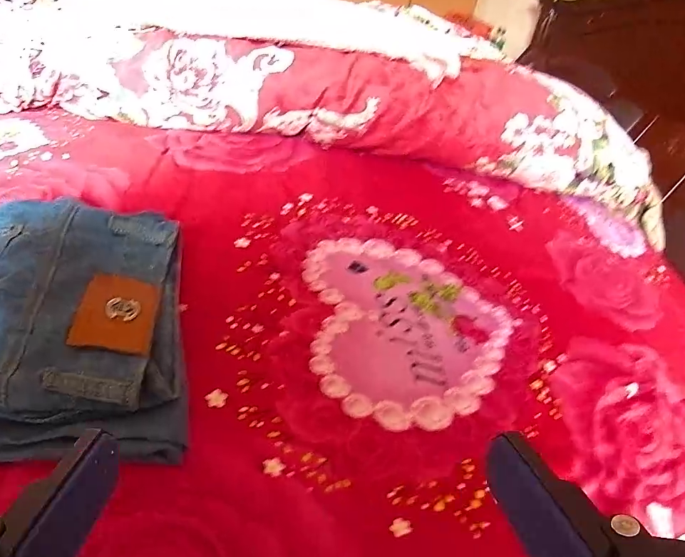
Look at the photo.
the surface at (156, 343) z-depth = 27 cm
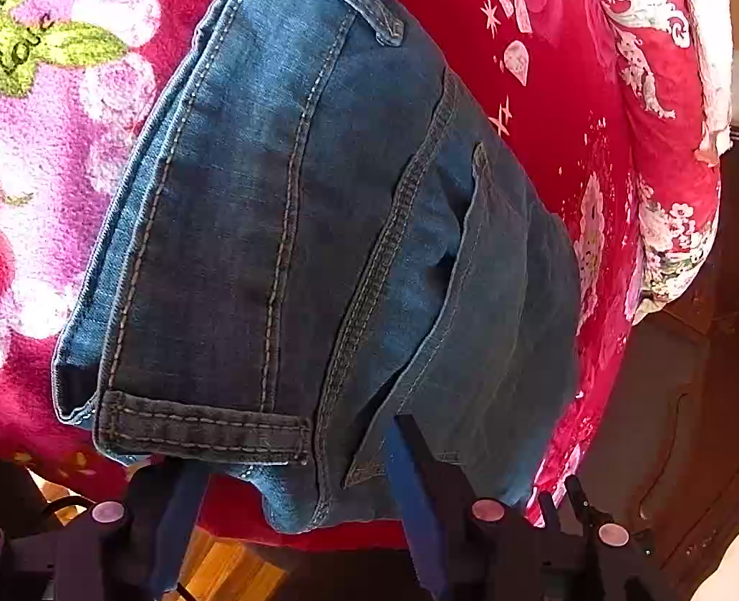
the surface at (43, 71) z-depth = 7 cm
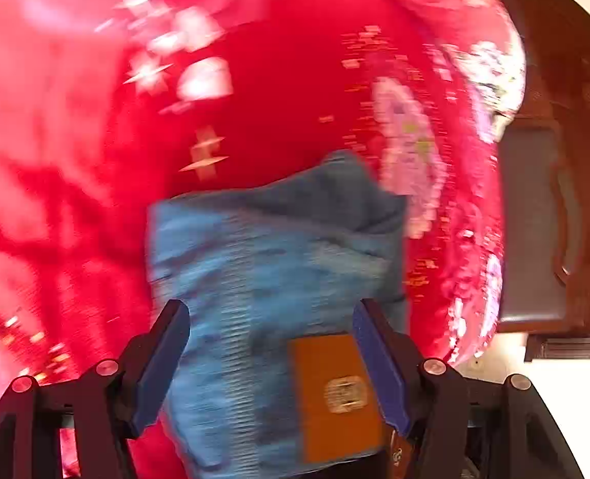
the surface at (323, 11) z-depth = 33 cm
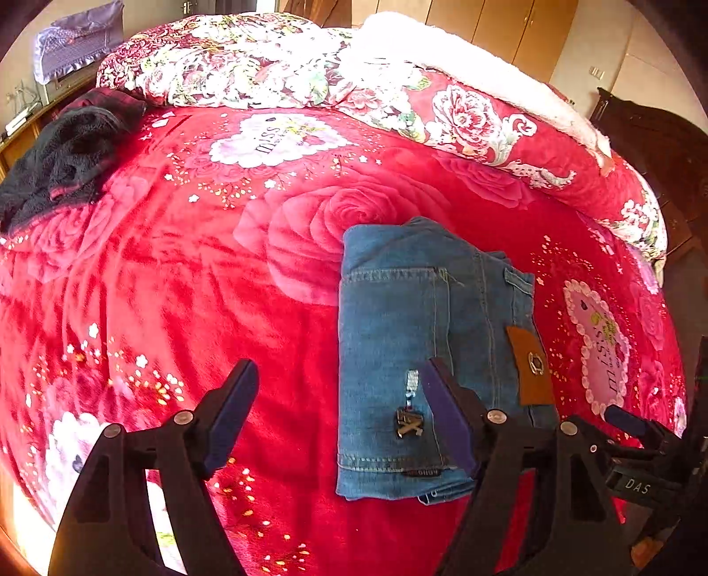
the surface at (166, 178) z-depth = 31 cm
